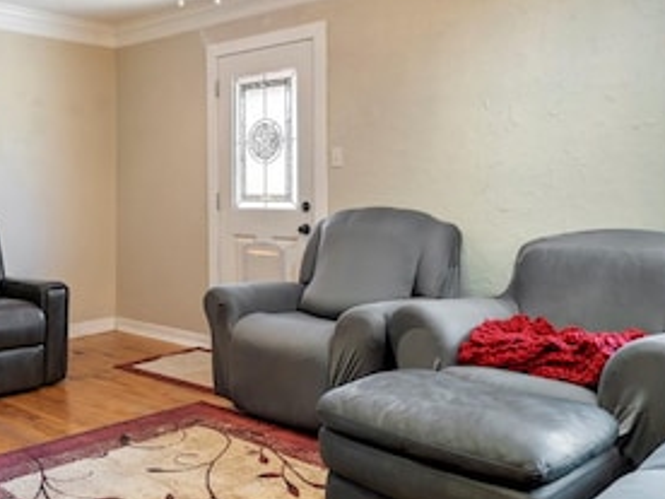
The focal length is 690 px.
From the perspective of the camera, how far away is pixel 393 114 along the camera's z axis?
159 inches

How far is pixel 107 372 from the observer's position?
167 inches

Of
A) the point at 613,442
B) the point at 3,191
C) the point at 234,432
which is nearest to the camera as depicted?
the point at 613,442

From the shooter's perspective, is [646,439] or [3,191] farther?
[3,191]

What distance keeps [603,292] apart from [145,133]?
11.5ft

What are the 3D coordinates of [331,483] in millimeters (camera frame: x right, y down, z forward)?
(-26, 764, 2385)

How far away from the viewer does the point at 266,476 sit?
9.26ft

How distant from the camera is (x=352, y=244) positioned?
12.4 feet

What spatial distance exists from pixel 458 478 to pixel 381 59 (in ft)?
8.64

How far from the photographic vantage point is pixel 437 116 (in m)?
3.90

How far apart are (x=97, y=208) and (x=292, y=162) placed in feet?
6.14

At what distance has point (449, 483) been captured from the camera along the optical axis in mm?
2065

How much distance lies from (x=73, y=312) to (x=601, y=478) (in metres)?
4.10

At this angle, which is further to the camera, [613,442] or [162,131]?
[162,131]

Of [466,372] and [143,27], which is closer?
[466,372]

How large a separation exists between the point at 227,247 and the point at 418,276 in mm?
1670

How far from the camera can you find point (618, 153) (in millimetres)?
3432

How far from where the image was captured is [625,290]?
3.08m

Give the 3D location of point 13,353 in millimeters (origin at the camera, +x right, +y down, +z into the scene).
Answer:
(-1800, 588, 3683)

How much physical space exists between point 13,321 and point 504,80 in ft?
9.61

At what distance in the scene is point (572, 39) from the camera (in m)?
3.50

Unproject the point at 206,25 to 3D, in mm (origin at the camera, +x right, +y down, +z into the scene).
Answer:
(-922, -1616, 4816)

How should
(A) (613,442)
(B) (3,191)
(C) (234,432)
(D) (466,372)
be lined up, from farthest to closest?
(B) (3,191) → (C) (234,432) → (D) (466,372) → (A) (613,442)
